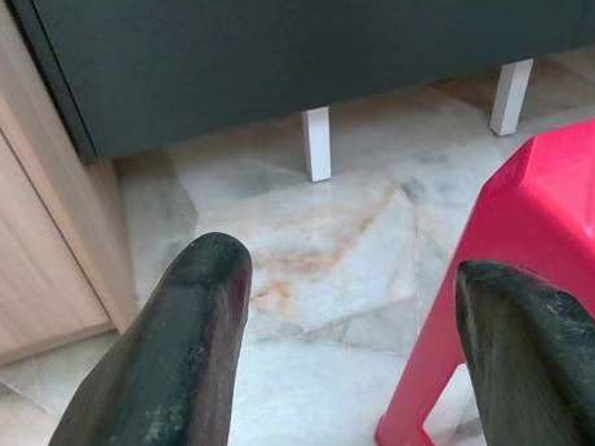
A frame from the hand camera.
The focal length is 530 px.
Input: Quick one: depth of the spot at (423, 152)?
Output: roughly 40.1 inches
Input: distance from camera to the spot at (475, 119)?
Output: roughly 42.8 inches
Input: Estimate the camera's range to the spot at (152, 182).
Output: roughly 39.6 inches
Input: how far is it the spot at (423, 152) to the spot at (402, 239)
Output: roughly 9.2 inches
